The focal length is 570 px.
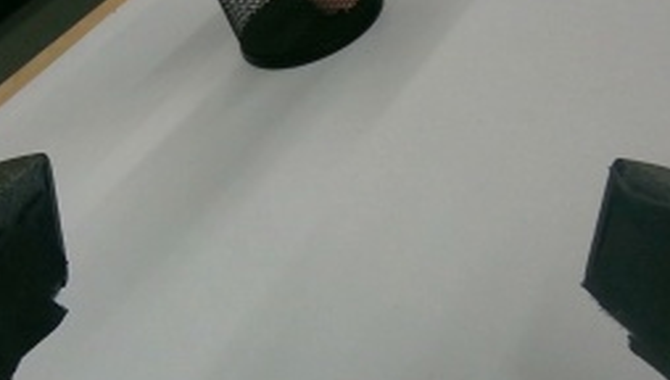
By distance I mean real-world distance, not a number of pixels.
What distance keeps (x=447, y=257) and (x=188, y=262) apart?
0.10 meters

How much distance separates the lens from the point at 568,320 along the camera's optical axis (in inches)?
6.27

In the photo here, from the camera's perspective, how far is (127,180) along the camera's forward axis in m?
0.28

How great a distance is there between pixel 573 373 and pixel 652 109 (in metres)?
0.10

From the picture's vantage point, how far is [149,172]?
0.28 meters

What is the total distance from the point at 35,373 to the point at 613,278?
0.20 meters

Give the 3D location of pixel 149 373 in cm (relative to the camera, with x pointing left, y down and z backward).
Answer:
(6.4, 6.3, -19.0)

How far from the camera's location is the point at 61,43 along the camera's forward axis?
482mm

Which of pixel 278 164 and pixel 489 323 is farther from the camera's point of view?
pixel 278 164

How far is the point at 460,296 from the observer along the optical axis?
0.17 metres

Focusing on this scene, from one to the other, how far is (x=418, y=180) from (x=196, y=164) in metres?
0.11

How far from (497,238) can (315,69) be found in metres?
0.14

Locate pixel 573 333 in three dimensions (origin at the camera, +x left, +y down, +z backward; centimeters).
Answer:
(-6.3, 3.8, -15.6)

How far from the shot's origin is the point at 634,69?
219 mm

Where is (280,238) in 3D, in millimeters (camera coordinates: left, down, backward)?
(21, 18, -215)

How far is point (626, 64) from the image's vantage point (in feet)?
0.73

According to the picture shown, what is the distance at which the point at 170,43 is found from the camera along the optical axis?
0.38 meters

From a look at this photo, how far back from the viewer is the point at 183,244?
231mm

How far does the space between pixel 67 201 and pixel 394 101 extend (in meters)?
0.17

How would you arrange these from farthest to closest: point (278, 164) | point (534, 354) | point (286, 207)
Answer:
point (278, 164) → point (286, 207) → point (534, 354)

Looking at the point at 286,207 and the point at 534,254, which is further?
the point at 286,207

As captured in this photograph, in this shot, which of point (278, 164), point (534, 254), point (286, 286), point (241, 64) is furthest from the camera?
point (241, 64)

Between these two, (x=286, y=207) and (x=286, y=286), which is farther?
(x=286, y=207)
